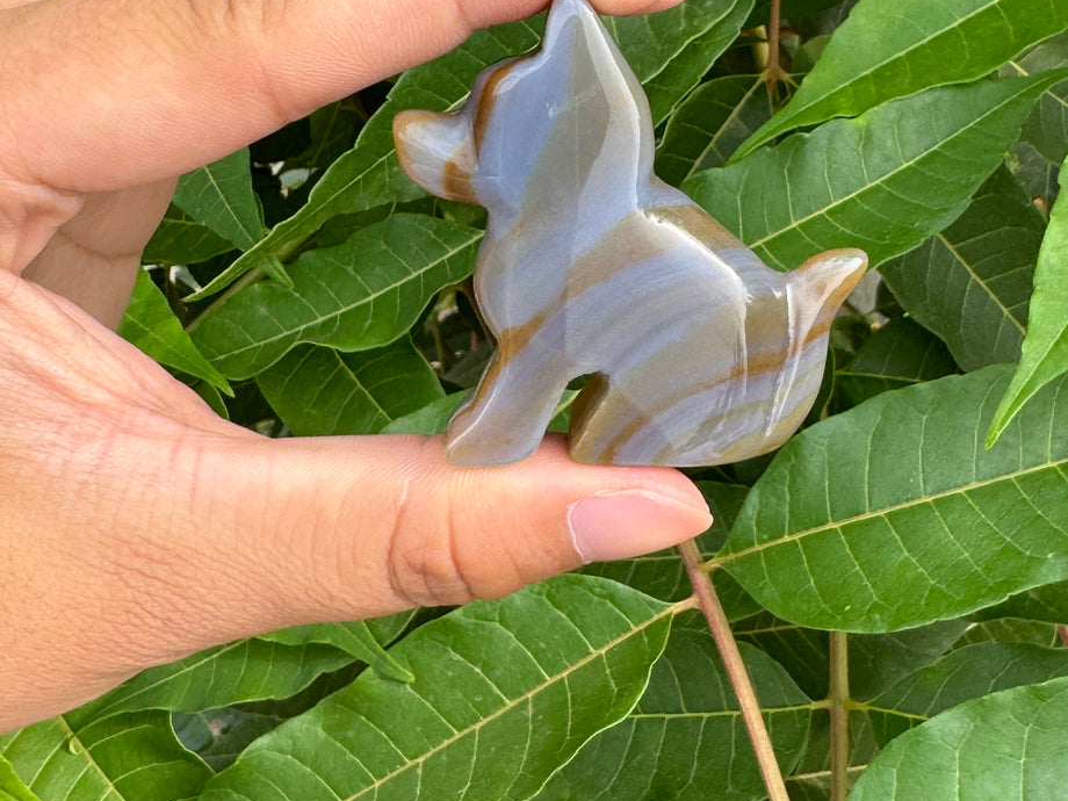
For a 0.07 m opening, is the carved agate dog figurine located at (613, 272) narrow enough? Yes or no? yes
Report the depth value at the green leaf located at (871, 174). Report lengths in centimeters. approx. 27.3 cm
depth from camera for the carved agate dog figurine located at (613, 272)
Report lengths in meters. approx. 0.229 m
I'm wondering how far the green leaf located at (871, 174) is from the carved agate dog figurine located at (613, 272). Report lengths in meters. approx. 0.058 m
